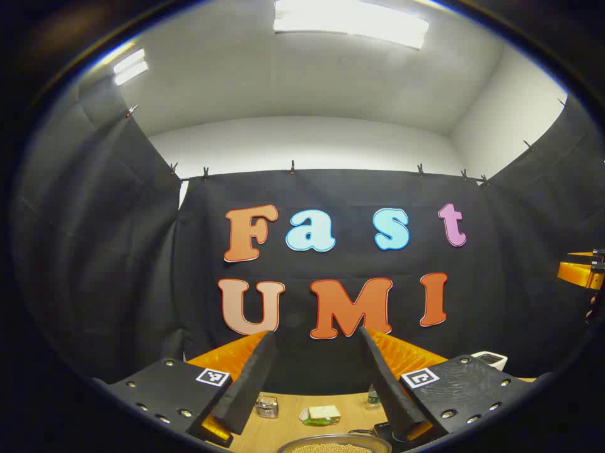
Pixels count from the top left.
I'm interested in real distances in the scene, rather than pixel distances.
How far is it from the point at (241,295) over to the point at (277,178)? Roughly is fine. Say it as you would aloud. seventy-two centimetres
the depth at the point at (287,358)? Roughly is fine. Say it as you would aloud. sixty-nine centimetres
Does the point at (333,182) sit beyond the 300 centimetres mark from the camera? no
What's the z-distance of the point at (210,146) from the camera? Roughly is fine. Say it as you would aloud. two hundred four centimetres
What depth would a depth sensor at the camera report for the point at (277,178)? Roughly is fine. Say it as you would aloud. one hundred ten centimetres
Depth to the point at (433,119), please. Roughly is fine. Say it as you would aloud. two hundred eighteen centimetres
Could you estimate how far the point at (241,295) is from the camera? Roughly is fine. Say it as you would aloud. eighty-one centimetres
